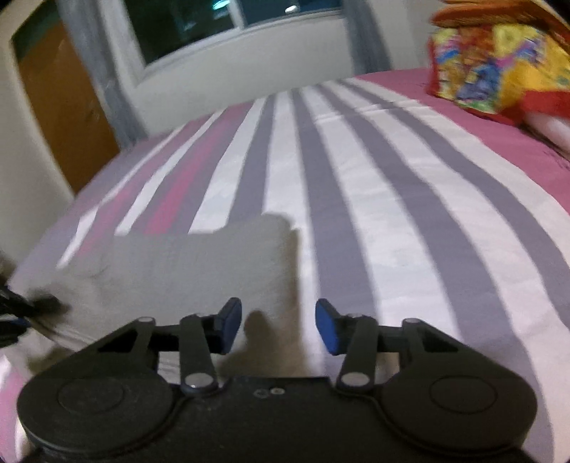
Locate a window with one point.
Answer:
(221, 21)

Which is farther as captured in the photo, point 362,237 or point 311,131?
point 311,131

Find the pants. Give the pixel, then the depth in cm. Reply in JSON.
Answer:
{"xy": [200, 263], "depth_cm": 28.1}

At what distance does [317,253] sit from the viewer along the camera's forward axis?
24.6 centimetres

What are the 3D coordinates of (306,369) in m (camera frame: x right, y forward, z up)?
(0.015, 0.166, -0.080)

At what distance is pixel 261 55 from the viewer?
61.48 inches

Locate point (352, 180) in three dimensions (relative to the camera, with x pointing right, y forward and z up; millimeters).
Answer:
(88, 326, 88)

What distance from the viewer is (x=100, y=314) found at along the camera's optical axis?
0.821 feet

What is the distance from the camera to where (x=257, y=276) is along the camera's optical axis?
24.4 centimetres

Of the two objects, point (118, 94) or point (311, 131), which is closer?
point (311, 131)

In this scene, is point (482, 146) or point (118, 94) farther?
point (118, 94)

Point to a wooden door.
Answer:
[60,114]

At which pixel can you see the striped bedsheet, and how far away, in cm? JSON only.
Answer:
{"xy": [356, 199], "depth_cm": 29.3}

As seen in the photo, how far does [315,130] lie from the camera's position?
1.654 ft

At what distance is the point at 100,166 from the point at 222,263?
2422mm

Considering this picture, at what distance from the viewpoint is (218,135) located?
712 millimetres

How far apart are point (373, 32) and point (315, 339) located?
2.06 meters

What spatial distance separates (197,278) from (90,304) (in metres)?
0.16

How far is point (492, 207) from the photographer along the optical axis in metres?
0.22

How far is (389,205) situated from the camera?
26.8 cm

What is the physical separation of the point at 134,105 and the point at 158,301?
217.6 centimetres
